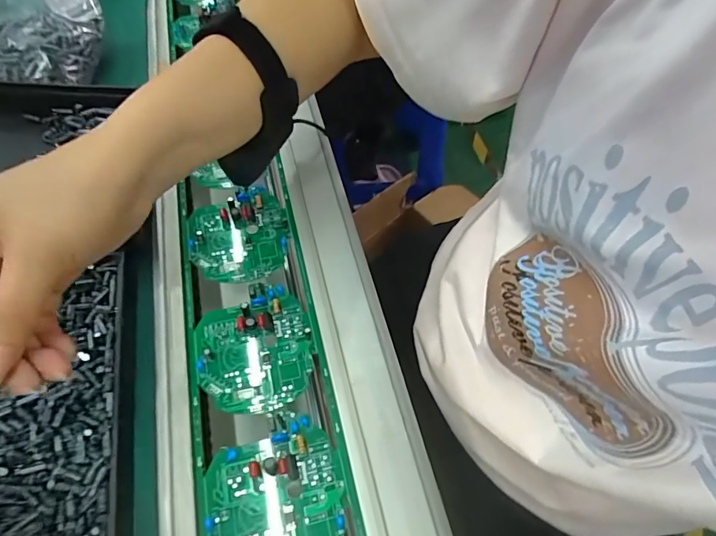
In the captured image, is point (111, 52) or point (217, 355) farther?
point (111, 52)

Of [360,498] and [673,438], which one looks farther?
[360,498]

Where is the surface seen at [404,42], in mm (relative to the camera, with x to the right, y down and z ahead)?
(34, -163, 323)

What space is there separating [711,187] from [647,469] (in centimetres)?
14.5

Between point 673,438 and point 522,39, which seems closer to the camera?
point 673,438

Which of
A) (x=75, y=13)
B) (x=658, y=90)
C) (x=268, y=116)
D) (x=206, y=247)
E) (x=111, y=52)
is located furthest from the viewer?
(x=111, y=52)

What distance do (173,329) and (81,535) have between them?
0.134 m

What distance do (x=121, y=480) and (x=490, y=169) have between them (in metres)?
1.447

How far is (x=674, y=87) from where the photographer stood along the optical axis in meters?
0.207

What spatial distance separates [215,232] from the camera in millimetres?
381

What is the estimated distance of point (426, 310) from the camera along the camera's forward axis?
0.421 meters

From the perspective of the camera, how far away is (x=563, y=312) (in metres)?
0.270

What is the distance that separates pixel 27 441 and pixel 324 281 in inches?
8.08

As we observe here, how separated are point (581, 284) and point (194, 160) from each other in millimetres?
248

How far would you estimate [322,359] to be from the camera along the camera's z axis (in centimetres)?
32.8

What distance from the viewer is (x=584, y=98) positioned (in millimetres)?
253

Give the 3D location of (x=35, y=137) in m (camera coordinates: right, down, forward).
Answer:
(-0.279, -0.113, 0.388)

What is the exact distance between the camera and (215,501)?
0.274 meters

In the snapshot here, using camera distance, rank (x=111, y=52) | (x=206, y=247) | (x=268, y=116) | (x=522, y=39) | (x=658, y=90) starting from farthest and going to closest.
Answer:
1. (x=111, y=52)
2. (x=206, y=247)
3. (x=268, y=116)
4. (x=522, y=39)
5. (x=658, y=90)

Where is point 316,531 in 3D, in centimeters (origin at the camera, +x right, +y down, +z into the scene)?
(-2.5, 15.8, 26.9)

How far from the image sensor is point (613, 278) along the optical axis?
24.5cm

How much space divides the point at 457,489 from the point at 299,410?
0.278 meters

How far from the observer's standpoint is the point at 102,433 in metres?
0.258
